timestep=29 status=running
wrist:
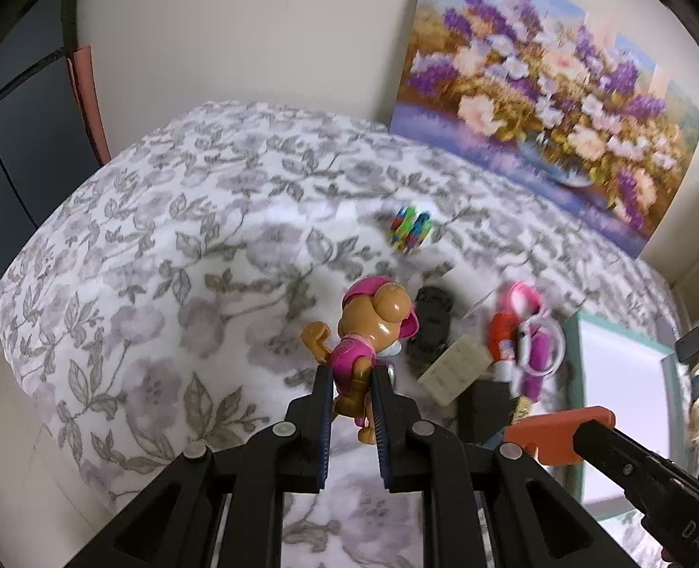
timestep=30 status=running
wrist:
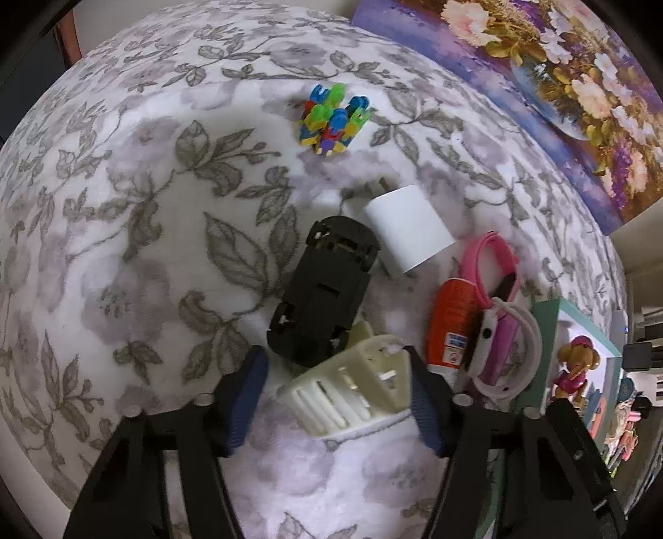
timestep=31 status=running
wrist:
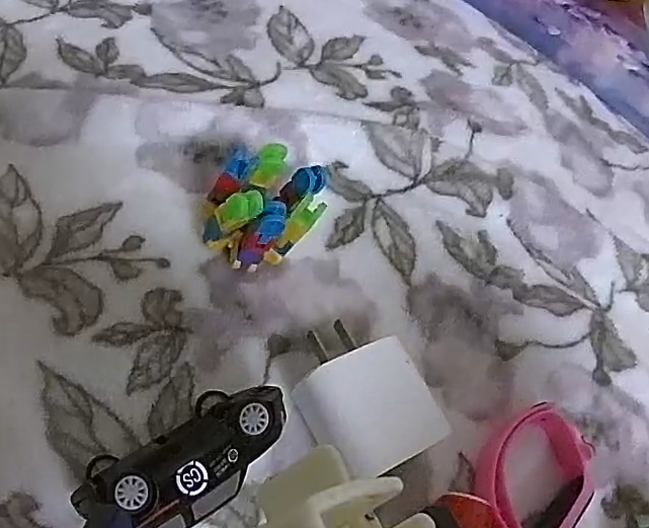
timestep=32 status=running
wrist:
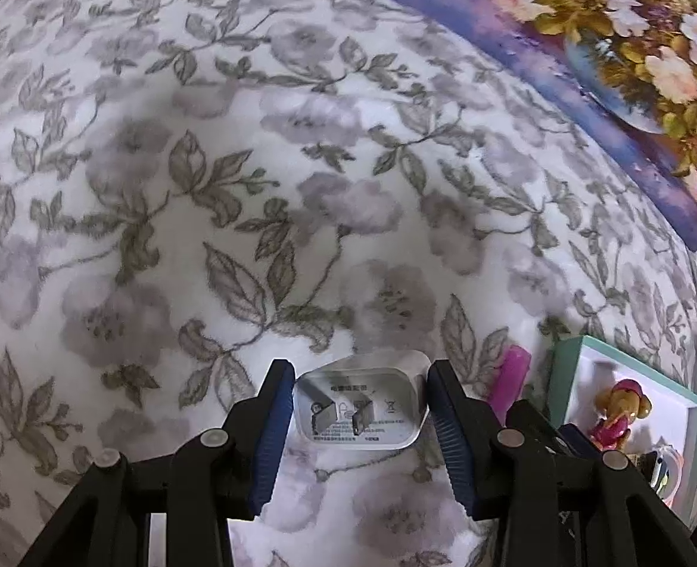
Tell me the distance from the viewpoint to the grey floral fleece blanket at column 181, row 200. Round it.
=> ~8 in.
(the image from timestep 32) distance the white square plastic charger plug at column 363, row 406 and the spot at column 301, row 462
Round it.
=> ~4 in.
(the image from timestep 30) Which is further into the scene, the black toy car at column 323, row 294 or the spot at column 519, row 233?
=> The spot at column 519, row 233.
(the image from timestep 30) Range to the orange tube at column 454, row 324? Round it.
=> ~5 in.
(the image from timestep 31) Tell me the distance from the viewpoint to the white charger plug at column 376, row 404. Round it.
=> ~8 in.
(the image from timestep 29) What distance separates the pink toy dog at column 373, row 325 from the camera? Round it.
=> ~5 in.
